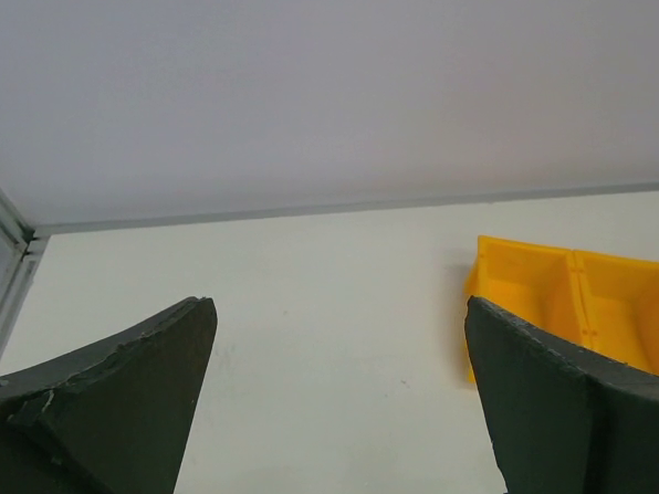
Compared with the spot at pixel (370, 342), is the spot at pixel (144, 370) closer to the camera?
Yes

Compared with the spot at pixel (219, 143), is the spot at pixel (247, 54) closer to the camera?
Yes

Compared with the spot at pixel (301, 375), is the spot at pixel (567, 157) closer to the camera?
No

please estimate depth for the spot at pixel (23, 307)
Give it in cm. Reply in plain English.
The camera is 57.7 centimetres from the spot at pixel (23, 307).

